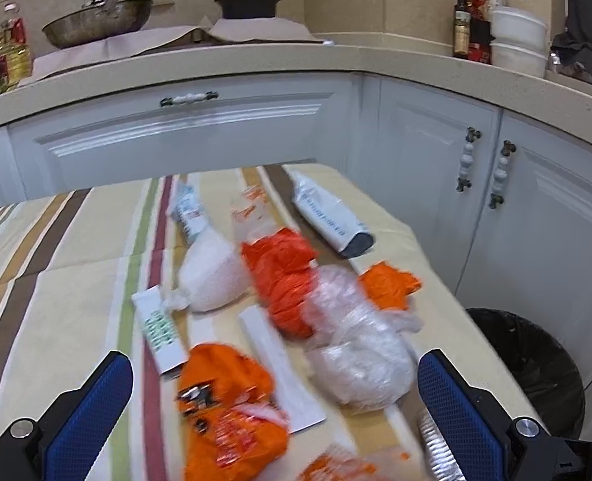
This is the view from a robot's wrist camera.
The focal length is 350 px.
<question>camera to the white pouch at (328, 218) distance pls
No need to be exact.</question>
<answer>32 cm</answer>
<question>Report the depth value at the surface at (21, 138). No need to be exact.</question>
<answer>51 cm</answer>
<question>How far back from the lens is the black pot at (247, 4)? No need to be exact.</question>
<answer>79 cm</answer>
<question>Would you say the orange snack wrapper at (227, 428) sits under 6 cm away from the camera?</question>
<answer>no</answer>
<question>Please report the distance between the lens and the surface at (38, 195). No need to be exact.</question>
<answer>59 cm</answer>
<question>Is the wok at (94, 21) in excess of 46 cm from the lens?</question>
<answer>yes</answer>
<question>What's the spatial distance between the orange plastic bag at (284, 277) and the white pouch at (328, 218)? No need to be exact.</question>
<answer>12 cm</answer>
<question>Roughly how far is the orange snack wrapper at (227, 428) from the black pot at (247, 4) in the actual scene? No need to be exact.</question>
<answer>99 cm</answer>
